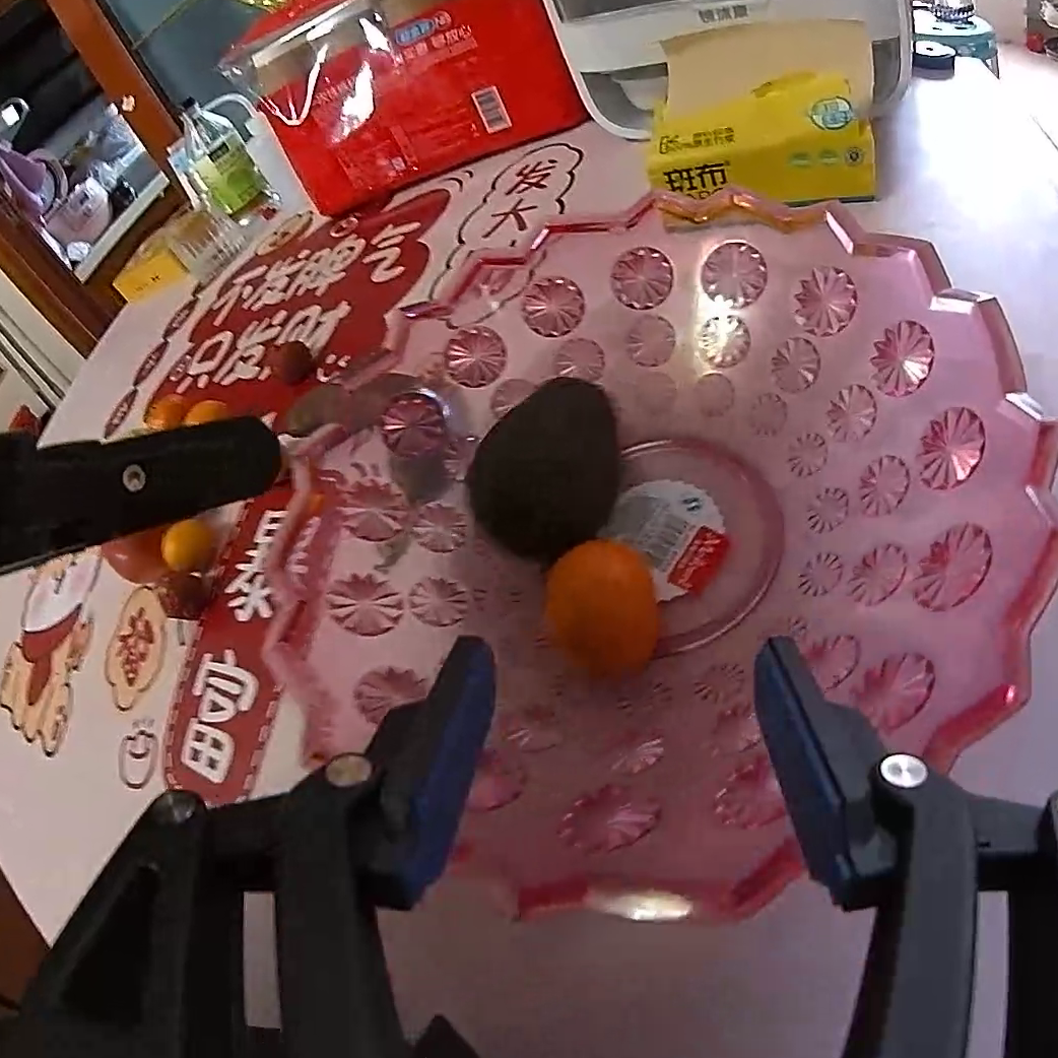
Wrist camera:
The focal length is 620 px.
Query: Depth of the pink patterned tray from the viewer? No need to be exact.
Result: 246 millimetres
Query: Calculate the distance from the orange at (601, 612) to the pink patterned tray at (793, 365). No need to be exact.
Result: 129 millimetres
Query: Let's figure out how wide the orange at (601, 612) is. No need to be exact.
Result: 37 millimetres
